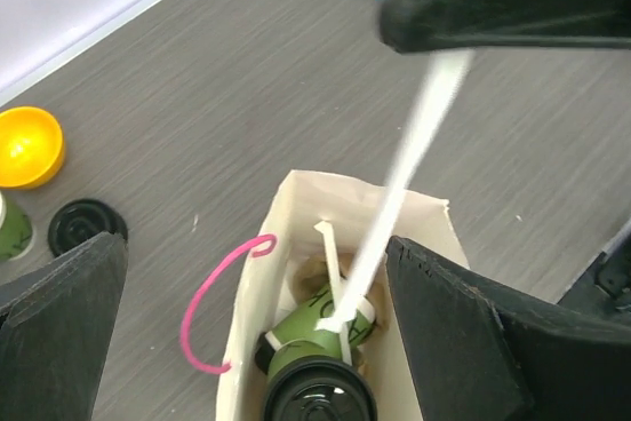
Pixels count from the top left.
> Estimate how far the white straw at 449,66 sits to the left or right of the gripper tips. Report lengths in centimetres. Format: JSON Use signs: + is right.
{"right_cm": 5.9}
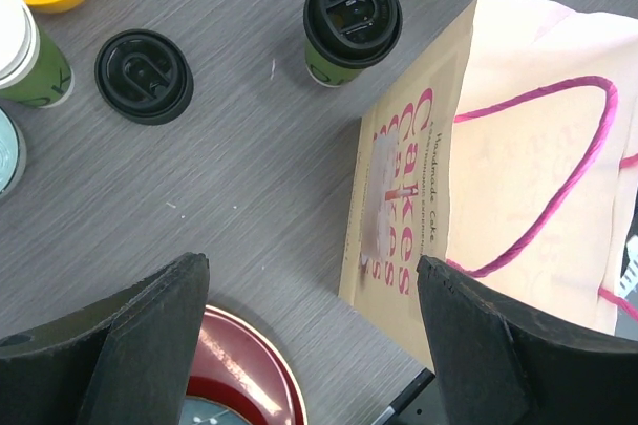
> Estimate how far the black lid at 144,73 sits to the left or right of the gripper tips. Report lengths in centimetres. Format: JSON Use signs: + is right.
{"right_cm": -16.6}
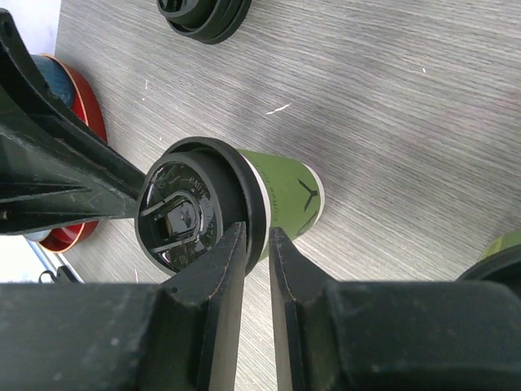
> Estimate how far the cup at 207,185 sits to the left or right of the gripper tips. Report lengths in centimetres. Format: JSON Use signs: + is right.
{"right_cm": -2.4}
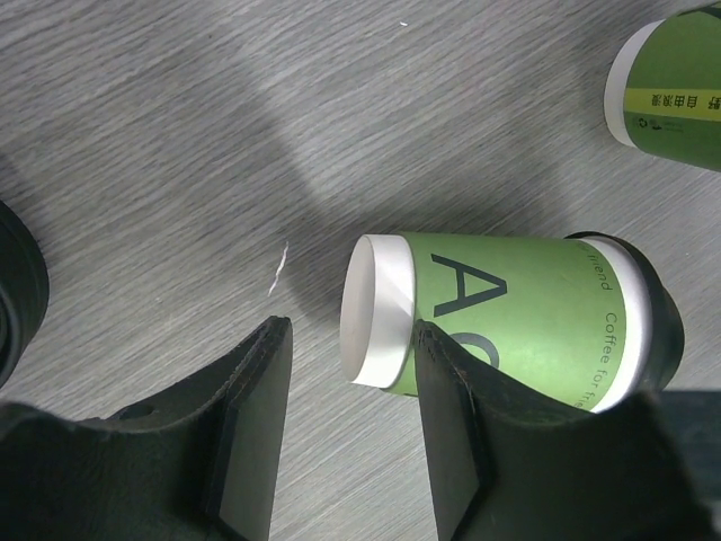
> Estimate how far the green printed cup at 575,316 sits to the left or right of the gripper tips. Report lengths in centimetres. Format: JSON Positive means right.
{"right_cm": 8.1}
